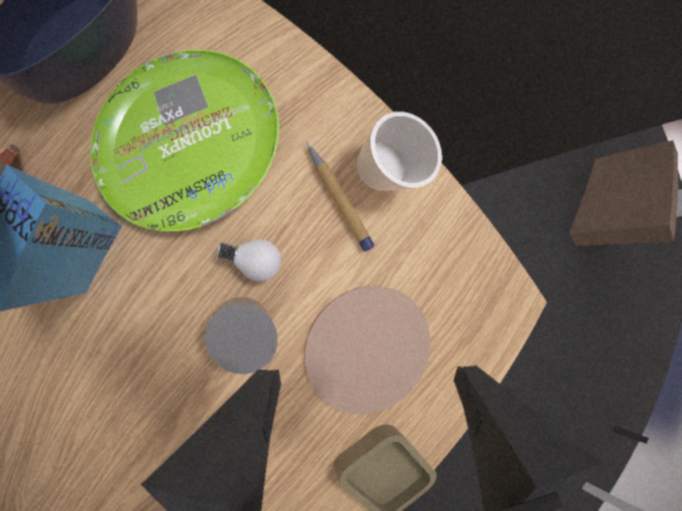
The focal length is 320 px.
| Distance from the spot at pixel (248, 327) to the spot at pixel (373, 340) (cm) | 10 |
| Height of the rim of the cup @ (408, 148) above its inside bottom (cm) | 4 |
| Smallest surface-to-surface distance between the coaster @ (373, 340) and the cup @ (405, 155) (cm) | 7 |
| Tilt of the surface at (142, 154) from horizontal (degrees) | 0 |
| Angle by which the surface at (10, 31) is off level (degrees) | 85 |
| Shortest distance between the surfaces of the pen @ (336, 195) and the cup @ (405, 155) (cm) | 2 |
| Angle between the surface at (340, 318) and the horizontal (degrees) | 0 |
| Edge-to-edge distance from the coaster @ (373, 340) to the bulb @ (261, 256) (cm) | 4 |
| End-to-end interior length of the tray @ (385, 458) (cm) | 8 |
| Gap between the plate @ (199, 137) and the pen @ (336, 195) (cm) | 2 |
